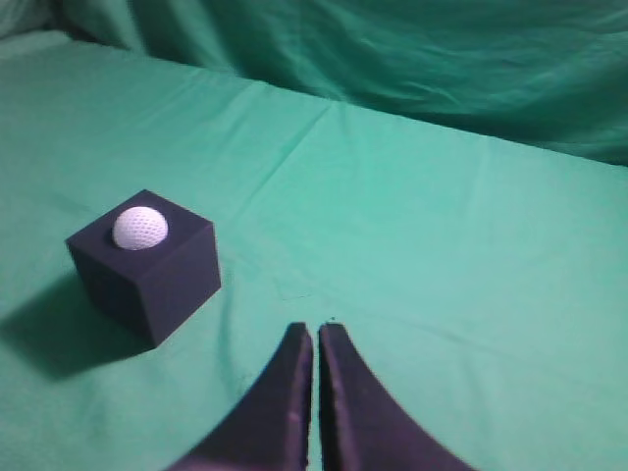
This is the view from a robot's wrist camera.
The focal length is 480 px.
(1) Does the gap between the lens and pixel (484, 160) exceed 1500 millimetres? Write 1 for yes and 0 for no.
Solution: 0
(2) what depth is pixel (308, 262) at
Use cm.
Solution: About 47.5 centimetres.
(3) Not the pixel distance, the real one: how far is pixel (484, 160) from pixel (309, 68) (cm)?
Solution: 30.9 centimetres or so.
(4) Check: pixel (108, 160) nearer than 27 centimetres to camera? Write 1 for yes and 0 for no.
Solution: 0
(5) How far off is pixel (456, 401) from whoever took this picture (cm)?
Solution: The camera is 36.9 centimetres from pixel (456, 401).
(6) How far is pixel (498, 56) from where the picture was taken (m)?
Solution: It's 0.629 metres away.
